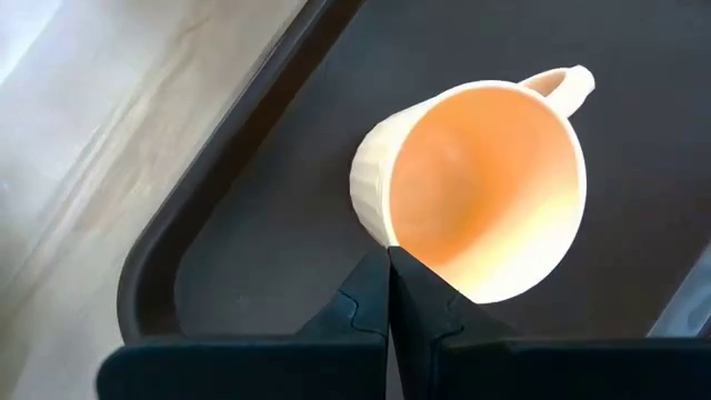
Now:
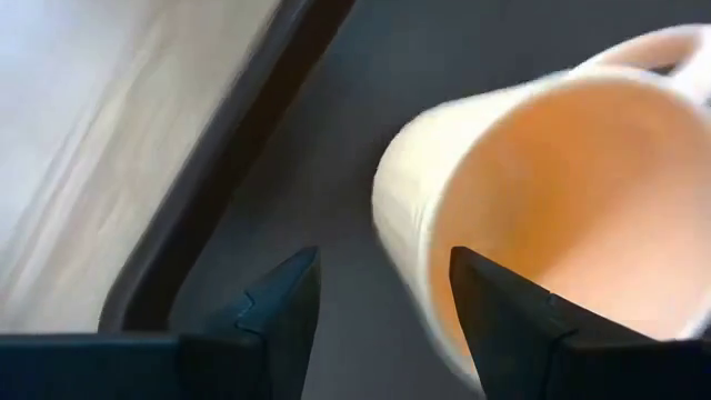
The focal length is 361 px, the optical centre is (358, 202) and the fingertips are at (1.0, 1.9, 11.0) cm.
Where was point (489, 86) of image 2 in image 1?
[434, 93]
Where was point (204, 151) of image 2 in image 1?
[221, 136]
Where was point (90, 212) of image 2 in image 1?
[116, 185]
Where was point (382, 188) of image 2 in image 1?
[355, 174]
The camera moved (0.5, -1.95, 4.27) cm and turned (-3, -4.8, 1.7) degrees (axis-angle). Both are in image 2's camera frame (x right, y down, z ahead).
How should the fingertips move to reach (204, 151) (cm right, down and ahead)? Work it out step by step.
Match in image 1: (221, 136)
Lens distortion: small
Corrected for the turn = (221, 136) rotated by (3, 4.8, -1.7) degrees = (251, 122)
Shift in x = 251 − 204 = 47 px
Pixels from centre = 251 − 358 = -107 px
Depth = (focal length × move right − pixels from centre × move ahead) ÷ shift = (361 × 0.5 − (-107) × 4.27) ÷ 47 = (180.5 − (-456.89)) ÷ 47 = 637.39 ÷ 47 = 13.6 cm
Right of the camera = (x − centre x) × depth ÷ focal length = (204 − 358) × 13.6 ÷ 361 = -5.8 cm
Down from the camera = (y − centre y) × depth ÷ focal length = (151 − 202) × 13.6 ÷ 361 = -1.9 cm
Offset = (right, down, depth) − fingertips = (-5.8, -1.9, 13.6) − (1.0, 1.9, 11.0) = (-6.8, -3.8, 2.6) cm
Would closing now pinch that exact spot? no
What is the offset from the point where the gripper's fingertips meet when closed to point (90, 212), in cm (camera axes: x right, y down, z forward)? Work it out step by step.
Match in image 1: (116, 185)
Lens distortion: small
Corrected for the turn = (116, 185) rotated by (3, 4.8, -1.7) degrees = (156, 174)
Shift in x = 156 − 90 = 66 px
Pixels from centre = 156 − 358 = -202 px
Depth = (focal length × move right − pixels from centre × move ahead) ÷ shift = (361 × 0.5 − (-202) × 4.27) ÷ 66 = (180.5 − (-862.54)) ÷ 66 = 1043.04 ÷ 66 = 15.8 cm
Right of the camera ≈ -11.9 cm
Down from the camera ≈ 0.4 cm
Offset = (right, down, depth) − fingertips = (-11.9, 0.4, 15.8) − (1.0, 1.9, 11.0) = (-12.9, -1.5, 4.8) cm
Would closing now pinch that exact spot? no
